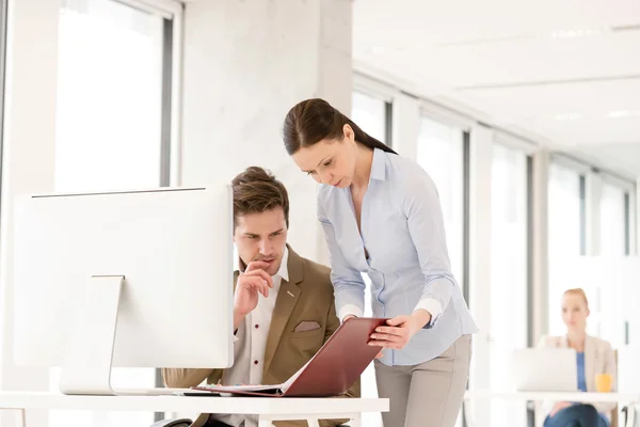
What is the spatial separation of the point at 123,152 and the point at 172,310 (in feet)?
16.4

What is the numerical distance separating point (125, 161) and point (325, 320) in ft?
13.2

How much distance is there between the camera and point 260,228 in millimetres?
4504

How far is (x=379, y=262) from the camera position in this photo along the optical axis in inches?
170

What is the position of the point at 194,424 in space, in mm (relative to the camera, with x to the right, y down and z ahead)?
(-323, 542, 4203)

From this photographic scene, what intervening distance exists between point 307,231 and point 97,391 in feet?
14.9

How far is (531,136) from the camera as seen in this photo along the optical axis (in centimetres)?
1506

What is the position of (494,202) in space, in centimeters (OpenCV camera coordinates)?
(154, -10, 1444)

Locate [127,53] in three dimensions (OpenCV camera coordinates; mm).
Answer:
(-996, -825, 8444)

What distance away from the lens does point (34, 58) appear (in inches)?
283

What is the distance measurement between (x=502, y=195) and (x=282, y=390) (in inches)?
456

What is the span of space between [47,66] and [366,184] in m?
3.31

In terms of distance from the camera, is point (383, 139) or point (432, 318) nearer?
point (432, 318)

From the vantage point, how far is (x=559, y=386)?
8.14 m

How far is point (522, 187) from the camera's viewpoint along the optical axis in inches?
608

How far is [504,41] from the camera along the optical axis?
9.88 meters

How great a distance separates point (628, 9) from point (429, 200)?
16.3ft

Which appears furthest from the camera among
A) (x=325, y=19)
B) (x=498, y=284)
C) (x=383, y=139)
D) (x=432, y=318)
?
(x=498, y=284)

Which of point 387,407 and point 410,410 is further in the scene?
point 410,410

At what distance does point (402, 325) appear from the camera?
11.9ft

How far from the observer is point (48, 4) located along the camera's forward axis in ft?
24.1

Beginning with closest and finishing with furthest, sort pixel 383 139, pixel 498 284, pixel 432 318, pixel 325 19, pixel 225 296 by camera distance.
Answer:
pixel 225 296 → pixel 432 318 → pixel 325 19 → pixel 383 139 → pixel 498 284

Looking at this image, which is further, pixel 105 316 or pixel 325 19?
pixel 325 19
